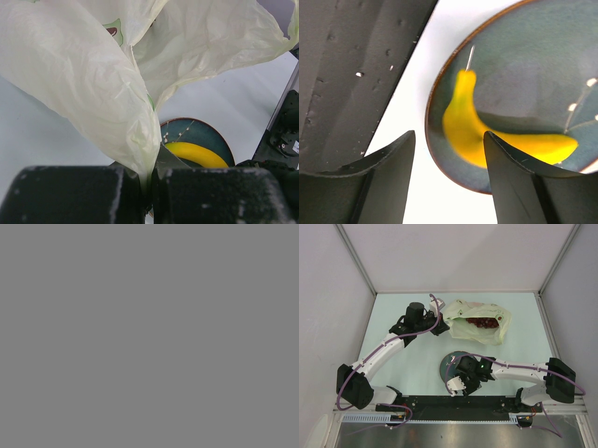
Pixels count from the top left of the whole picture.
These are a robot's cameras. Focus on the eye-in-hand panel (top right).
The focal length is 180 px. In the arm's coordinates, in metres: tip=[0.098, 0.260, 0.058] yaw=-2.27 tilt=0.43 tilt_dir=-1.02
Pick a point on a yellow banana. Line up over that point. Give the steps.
Yellow banana: at (462, 126)
Where the gripper would land: (446, 123)
Offset right in the picture ≈ 0.015 m
Offset up in the picture ≈ -0.003 m
Picture right, in the arm's axes = (cos(yaw), sin(yaw)) = (cos(-2.27), sin(-2.27)) = (-0.644, -0.765)
Picture up, in the arm's axes = (-sin(yaw), cos(yaw)) = (0.765, -0.644)
Move = offset right · picture right + offset up · picture up = 0.015 · (-0.644, -0.765) + (-0.003) · (0.765, -0.644) = (-0.012, -0.010) m
New position = tip + move = (0.098, 0.260) + (-0.012, -0.010) = (0.086, 0.250) m
Length of the move = √((-0.012)² + (-0.010)²) = 0.016 m
Lined up to begin with (within 0.02 m)? 0.016 < 0.02, so yes
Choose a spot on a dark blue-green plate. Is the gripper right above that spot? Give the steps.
Dark blue-green plate: at (523, 70)
Where the gripper would land: (446, 123)
Offset right in the picture ≈ 0.072 m
Offset up in the picture ≈ 0.042 m
Picture right, in the arm's axes = (cos(yaw), sin(yaw)) = (cos(-2.27), sin(-2.27)) = (-0.644, -0.765)
Picture up, in the arm's axes = (-sin(yaw), cos(yaw)) = (0.765, -0.644)
Move = offset right · picture right + offset up · picture up = 0.072 · (-0.644, -0.765) + 0.042 · (0.765, -0.644) = (-0.014, -0.082) m
New position = tip + move = (0.098, 0.260) + (-0.014, -0.082) = (0.084, 0.178) m
Length of the move = √((-0.014)² + (-0.082)²) = 0.083 m
Lined up (within 0.02 m)? 0.083 ≥ 0.02, so no
